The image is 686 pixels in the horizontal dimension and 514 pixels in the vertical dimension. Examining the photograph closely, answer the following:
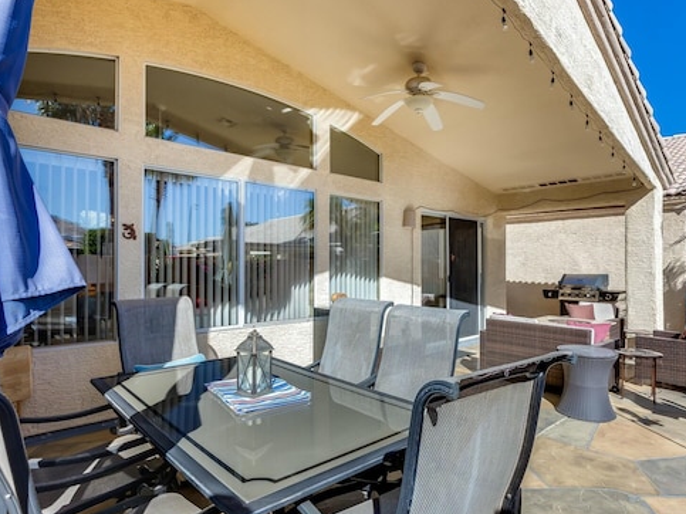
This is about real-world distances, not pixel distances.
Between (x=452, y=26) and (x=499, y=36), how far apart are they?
429mm

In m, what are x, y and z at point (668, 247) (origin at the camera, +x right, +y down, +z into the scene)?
(5.82, -0.17, 7.05)

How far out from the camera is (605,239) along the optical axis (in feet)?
33.1

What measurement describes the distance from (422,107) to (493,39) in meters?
0.88

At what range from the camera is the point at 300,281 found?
17.2ft

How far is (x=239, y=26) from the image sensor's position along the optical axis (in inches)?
181

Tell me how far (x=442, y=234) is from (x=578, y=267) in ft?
18.7

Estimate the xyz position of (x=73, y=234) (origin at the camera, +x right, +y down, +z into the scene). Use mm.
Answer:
(-2294, -186, 3812)

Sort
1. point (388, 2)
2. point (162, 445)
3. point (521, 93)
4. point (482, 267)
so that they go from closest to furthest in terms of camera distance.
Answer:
point (162, 445) → point (388, 2) → point (521, 93) → point (482, 267)

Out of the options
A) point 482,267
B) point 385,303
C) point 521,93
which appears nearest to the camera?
point 385,303

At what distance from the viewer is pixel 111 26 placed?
13.2ft

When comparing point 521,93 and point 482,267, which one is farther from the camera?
point 482,267

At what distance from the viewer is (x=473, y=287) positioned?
24.2 ft

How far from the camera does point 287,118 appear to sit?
527cm

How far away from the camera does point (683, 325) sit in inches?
264

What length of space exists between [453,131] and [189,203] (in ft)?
11.5

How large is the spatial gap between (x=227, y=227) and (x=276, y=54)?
2.10m

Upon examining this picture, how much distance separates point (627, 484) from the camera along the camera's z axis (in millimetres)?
2523

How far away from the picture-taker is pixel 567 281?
31.2ft

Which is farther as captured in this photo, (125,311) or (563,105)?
(563,105)

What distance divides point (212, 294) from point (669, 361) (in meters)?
5.04

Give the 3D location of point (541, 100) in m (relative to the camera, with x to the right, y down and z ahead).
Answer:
(2.18, -1.72, 4.46)
